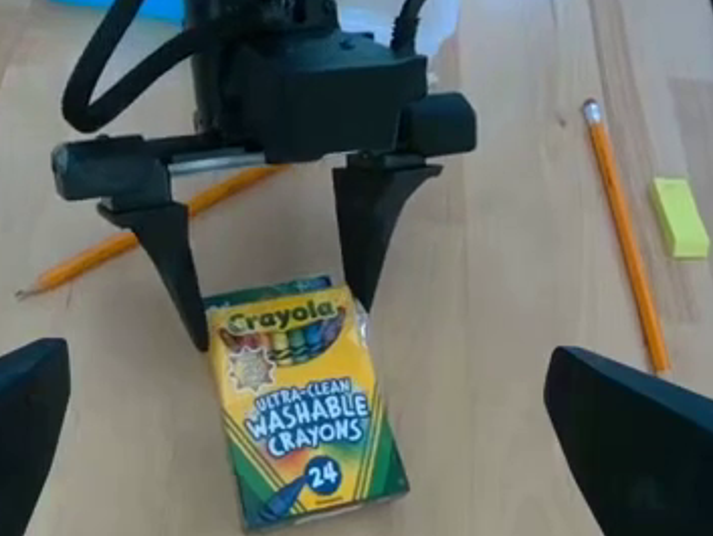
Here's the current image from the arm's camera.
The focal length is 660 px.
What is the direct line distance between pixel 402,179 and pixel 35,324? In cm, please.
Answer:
approximately 19.1 centimeters
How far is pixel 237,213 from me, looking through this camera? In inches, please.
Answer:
approximately 14.1 inches
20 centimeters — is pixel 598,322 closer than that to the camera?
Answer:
nope
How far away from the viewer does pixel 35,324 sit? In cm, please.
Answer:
approximately 30.5 centimeters
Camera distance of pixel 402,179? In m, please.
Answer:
approximately 0.294 meters
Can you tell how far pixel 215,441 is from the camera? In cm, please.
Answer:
approximately 30.0 centimeters
